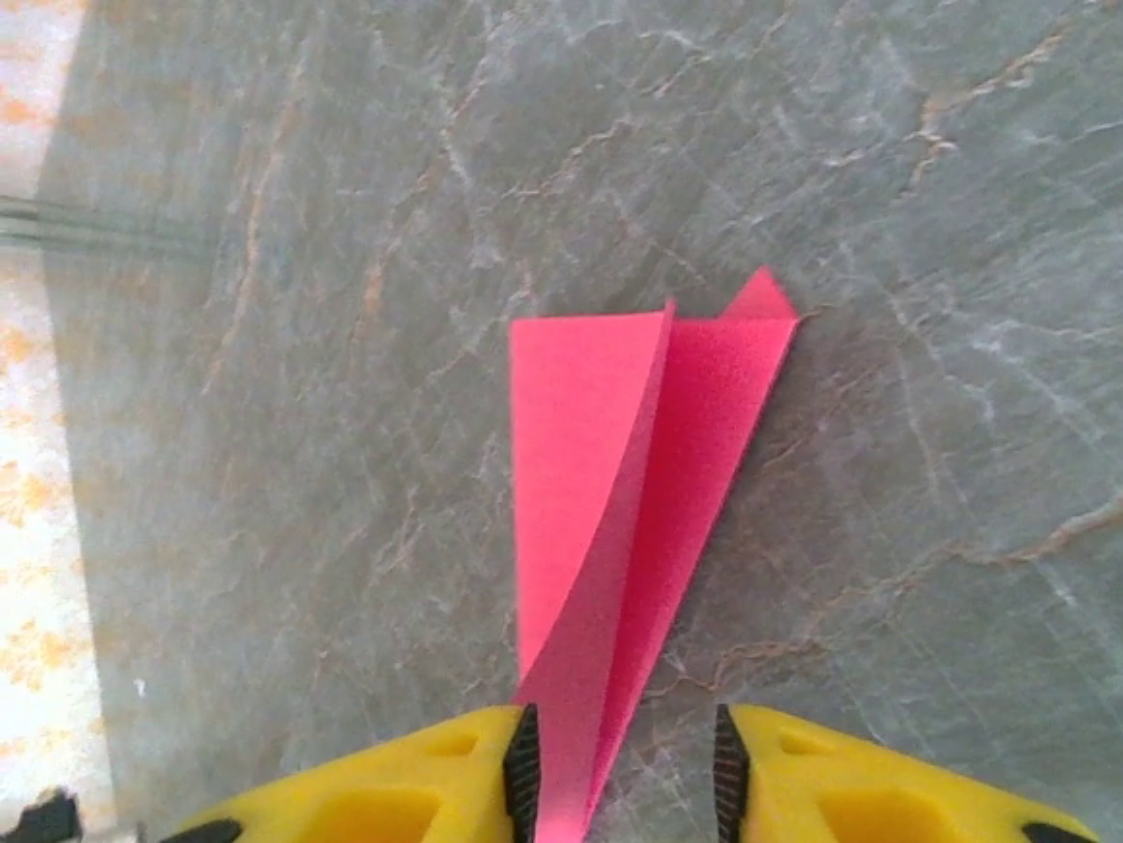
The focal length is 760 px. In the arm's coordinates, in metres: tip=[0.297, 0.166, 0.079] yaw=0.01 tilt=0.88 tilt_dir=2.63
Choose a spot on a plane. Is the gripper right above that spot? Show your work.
Plane: pixel (619, 465)
Going straight down, the gripper lands at: (882, 635)
Gap right in the image ≈ -0.062 m
Gap up in the image ≈ 0.029 m
Image right, in the arm's axes = (cos(yaw), sin(yaw)) = (cos(0.01), sin(0.01)) = (1.000, 0.010)
Image up, in the arm's axes = (-sin(yaw), cos(yaw)) = (-0.010, 1.000)
Move = gap right × image right + gap up × image up = -0.062 × (1.000, 0.010) + 0.029 × (-0.010, 1.000) = (-0.062, 0.028) m
Target = tip + move = (0.297, 0.166) + (-0.062, 0.028) = (0.235, 0.194) m
Length of the move = √((-0.062)² + 0.028²) = 0.068 m
Lined up (within 0.02 m)? 0.068 ≥ 0.02, so no
